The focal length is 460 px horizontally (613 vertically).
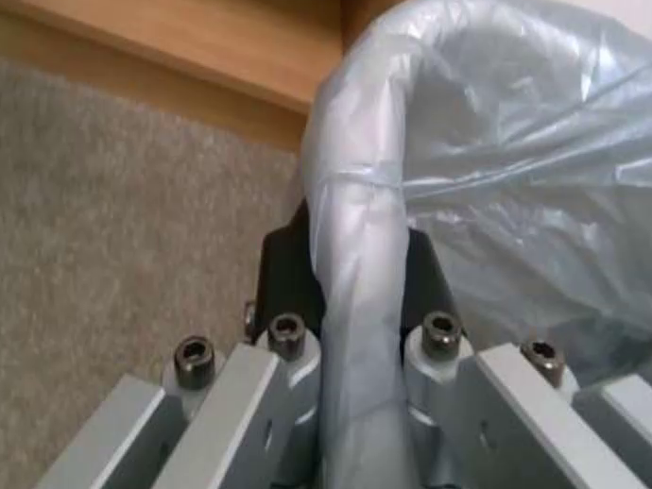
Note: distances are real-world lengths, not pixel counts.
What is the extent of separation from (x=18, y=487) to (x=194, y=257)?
175 mm

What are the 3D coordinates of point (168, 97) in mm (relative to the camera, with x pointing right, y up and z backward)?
(-149, 105, -421)

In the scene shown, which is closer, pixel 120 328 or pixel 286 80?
pixel 120 328

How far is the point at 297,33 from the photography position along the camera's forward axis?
0.447 metres

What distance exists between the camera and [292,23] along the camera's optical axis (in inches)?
17.74

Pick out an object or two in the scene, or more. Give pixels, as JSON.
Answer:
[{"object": "garbage bag", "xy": [560, 157]}, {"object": "trash can", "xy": [356, 184]}]

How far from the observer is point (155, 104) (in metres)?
0.427

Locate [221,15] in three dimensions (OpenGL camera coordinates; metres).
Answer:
(-0.099, 0.162, -0.418)

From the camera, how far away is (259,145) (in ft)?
1.511

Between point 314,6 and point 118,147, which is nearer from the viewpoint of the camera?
point 118,147

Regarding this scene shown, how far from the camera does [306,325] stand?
0.106 m

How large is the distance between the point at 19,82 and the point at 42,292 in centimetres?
15.9

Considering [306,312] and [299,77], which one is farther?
[299,77]

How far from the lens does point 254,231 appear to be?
0.429 m

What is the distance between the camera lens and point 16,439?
30.0 cm

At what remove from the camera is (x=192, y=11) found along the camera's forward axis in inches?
16.00

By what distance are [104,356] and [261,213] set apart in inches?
6.63

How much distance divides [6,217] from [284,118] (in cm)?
24.3
